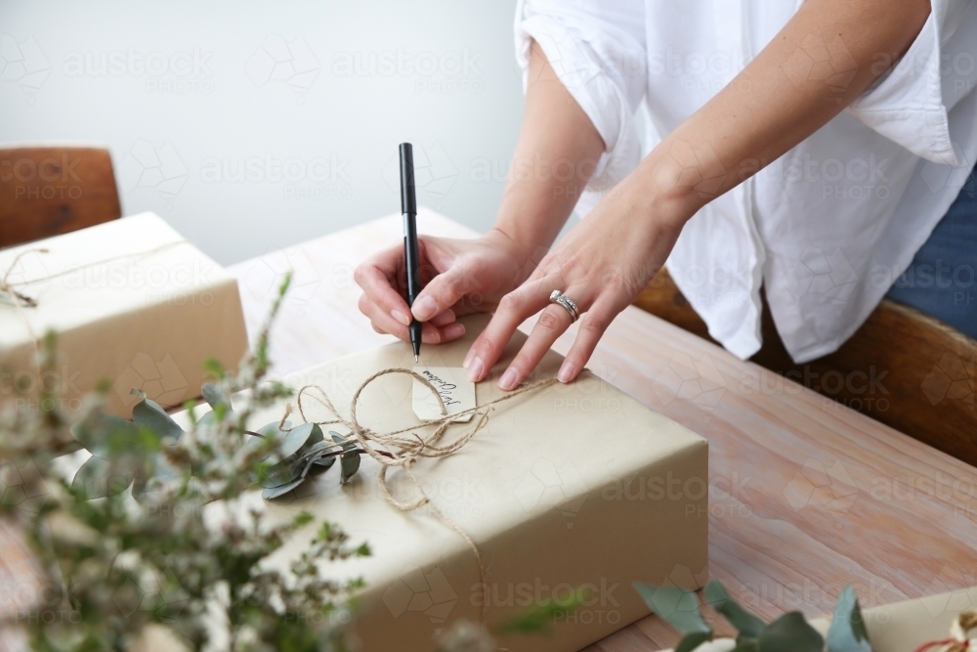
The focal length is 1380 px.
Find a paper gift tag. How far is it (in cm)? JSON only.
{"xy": [447, 391], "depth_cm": 86.6}
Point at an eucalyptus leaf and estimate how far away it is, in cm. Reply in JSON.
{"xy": [674, 607], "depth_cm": 65.2}
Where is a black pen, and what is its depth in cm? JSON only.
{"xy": [410, 239], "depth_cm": 98.5}
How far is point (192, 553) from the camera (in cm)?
52.8
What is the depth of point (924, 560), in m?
0.824
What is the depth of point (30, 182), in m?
1.373
